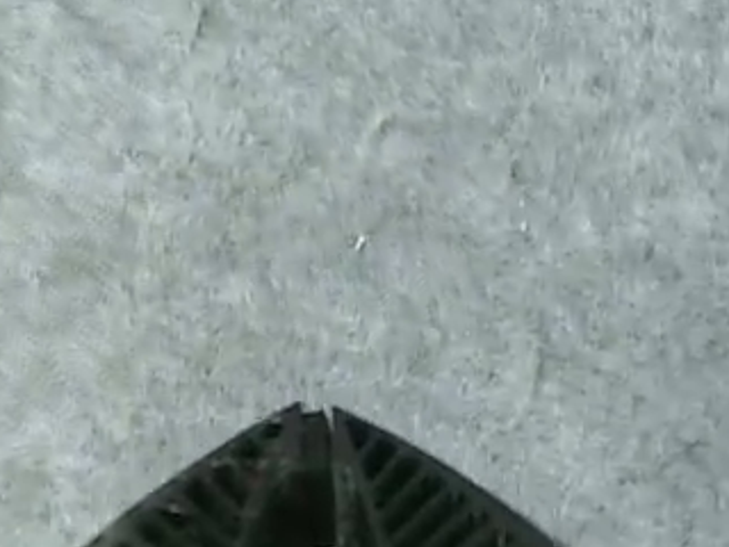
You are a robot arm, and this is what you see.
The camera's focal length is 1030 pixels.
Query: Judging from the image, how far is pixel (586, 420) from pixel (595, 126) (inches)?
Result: 2.8
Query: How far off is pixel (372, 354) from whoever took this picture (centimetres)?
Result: 24.8
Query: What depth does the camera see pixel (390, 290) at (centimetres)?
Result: 24.9
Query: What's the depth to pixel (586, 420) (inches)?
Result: 9.6
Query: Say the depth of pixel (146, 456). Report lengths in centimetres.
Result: 25.1
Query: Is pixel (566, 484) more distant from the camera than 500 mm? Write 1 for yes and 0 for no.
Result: 0
